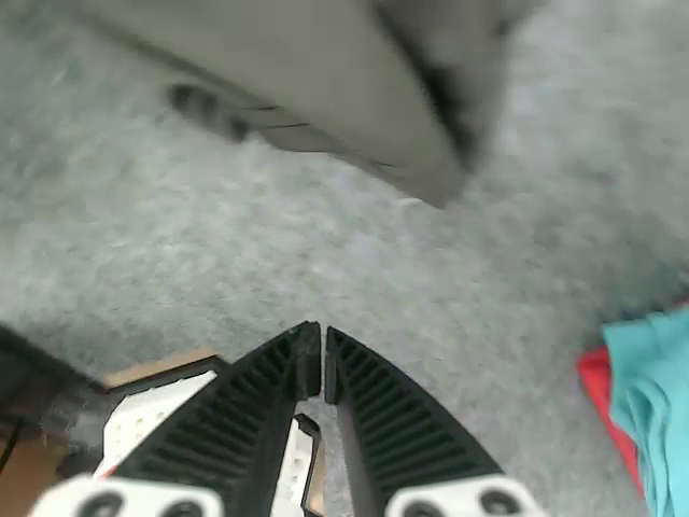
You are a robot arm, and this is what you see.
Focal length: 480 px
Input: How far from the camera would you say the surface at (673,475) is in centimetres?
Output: About 21.6 cm.
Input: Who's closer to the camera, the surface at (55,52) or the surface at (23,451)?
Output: Pretty sure it's the surface at (55,52).
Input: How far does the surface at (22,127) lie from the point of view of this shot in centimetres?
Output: That's 19.6 cm.
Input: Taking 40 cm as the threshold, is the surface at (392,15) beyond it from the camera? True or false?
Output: False.
